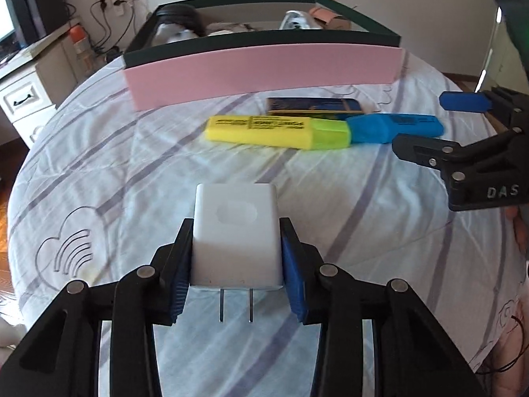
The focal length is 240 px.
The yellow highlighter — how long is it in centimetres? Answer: 10.4
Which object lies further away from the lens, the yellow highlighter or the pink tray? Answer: pink tray
